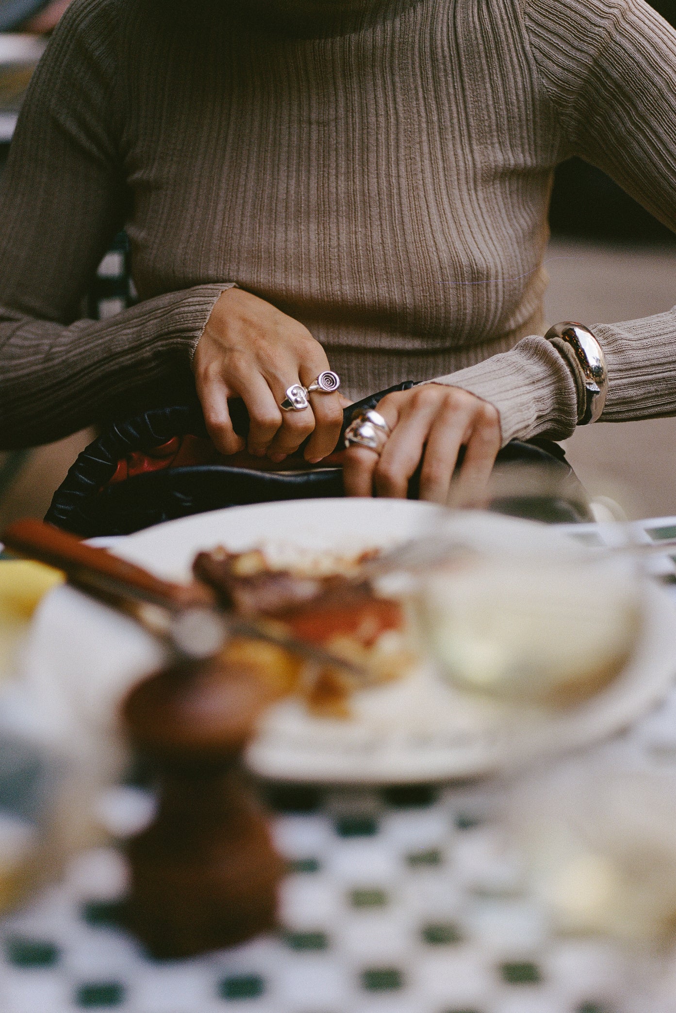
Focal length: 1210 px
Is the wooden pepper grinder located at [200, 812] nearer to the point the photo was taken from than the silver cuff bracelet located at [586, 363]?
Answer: Yes.
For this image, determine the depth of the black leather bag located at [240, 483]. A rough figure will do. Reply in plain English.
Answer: From the viewpoint of this photo, the black leather bag located at [240, 483] is 70cm away.
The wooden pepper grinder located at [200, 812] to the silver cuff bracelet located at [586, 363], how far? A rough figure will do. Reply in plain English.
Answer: Taking depth into account, the wooden pepper grinder located at [200, 812] and the silver cuff bracelet located at [586, 363] are 51cm apart.
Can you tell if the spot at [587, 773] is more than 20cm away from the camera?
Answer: Yes.
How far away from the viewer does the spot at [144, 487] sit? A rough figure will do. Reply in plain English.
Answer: From the viewpoint of this photo, the spot at [144, 487] is 71cm away.
